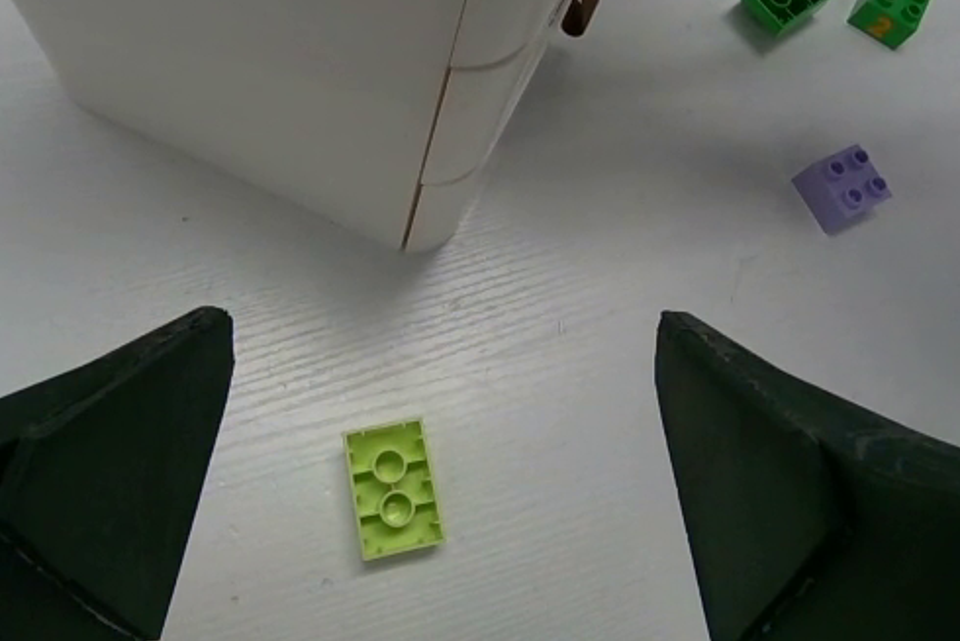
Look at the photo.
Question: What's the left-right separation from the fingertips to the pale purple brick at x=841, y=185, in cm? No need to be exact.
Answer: That's 19 cm right.

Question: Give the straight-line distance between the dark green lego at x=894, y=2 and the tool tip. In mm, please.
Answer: The gap is 395 mm.

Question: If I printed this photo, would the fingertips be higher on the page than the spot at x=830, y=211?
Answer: No.

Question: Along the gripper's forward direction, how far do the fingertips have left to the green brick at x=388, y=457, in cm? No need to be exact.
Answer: About 4 cm.

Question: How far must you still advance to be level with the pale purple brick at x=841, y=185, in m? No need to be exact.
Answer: 0.18 m from the fingertips.

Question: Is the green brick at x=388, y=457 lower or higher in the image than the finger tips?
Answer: In the image, the green brick at x=388, y=457 appears lower than the finger tips.

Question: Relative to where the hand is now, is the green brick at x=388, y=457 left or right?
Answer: Left, I think.

